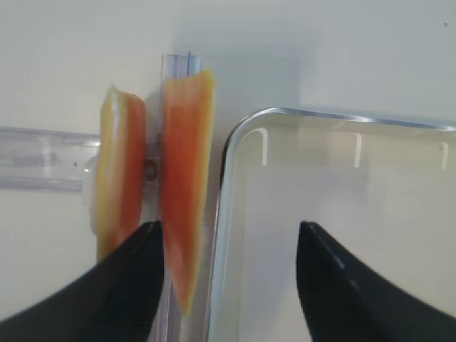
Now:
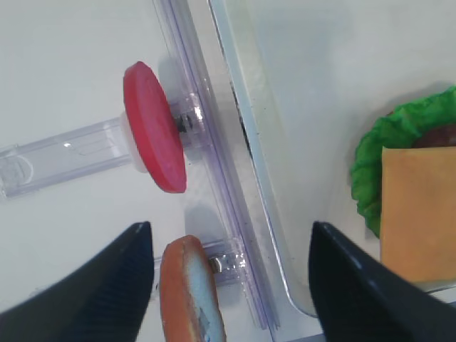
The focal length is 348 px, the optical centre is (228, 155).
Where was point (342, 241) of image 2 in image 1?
on the gripper
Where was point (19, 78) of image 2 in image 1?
out of view
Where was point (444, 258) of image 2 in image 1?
out of view
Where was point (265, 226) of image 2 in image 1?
out of view
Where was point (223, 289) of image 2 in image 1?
out of view
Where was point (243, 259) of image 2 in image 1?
out of view
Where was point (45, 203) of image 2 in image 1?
out of view
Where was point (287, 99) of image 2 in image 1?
out of view
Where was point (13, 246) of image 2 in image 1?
out of view
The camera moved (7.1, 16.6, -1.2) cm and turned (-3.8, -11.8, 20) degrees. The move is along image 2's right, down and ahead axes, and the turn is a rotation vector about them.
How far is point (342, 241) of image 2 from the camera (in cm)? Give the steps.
Same point in image 1: it moves with the camera, so can't triangulate
Estimated depth: about 10.1 cm
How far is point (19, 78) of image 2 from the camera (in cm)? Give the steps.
Same point in image 1: out of view, so can't triangulate
Estimated depth: about 24.8 cm
